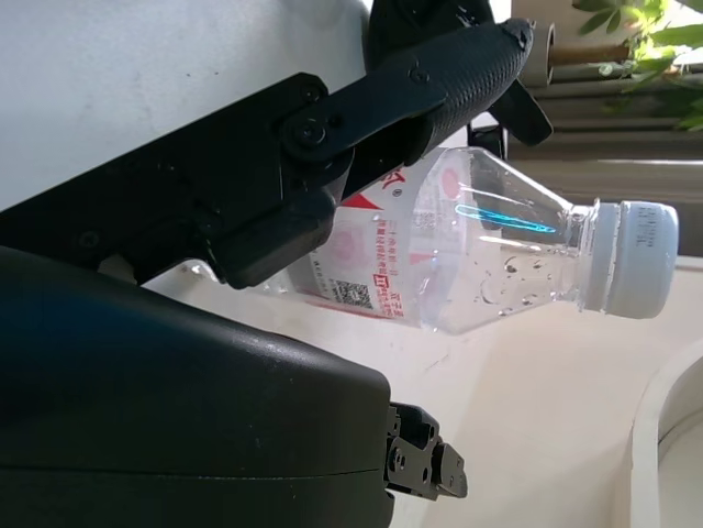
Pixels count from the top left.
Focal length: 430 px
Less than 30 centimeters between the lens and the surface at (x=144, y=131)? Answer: Yep
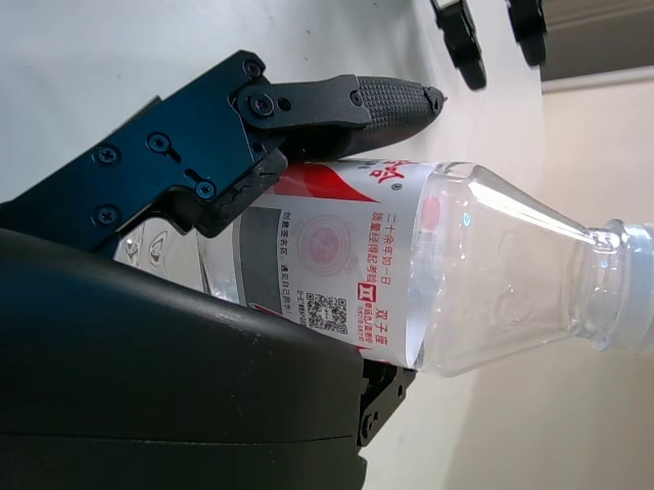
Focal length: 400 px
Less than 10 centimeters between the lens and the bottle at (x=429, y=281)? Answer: Yep
